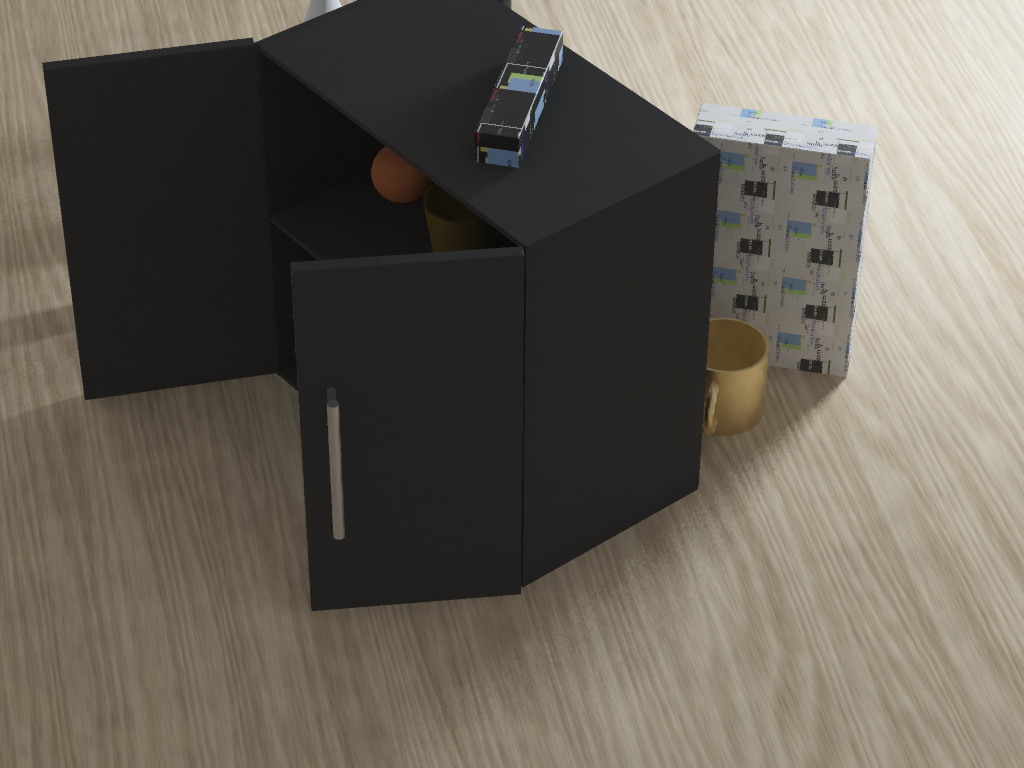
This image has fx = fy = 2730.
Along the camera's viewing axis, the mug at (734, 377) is 2.77 m out.
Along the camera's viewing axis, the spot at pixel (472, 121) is 2.53 m out.
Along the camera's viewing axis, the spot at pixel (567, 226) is 2.40 m out.
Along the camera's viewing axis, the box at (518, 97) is 2.50 m out.
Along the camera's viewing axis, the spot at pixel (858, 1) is 3.46 m out.
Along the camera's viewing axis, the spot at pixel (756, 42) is 3.39 m out.
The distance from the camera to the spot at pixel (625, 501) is 2.68 m.
